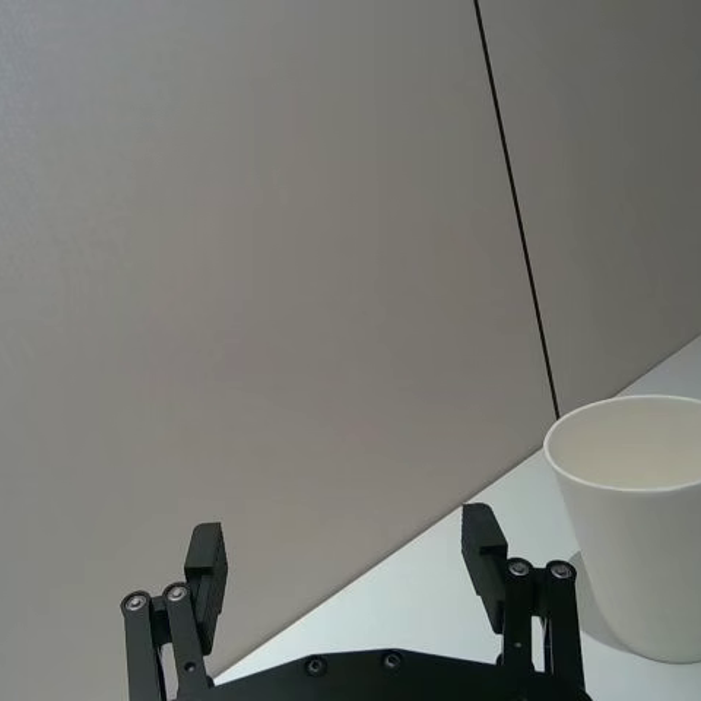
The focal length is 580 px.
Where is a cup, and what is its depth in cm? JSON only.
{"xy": [653, 526], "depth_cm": 24.7}
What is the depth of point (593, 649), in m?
0.308
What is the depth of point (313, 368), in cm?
37.9
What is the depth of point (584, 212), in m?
0.502
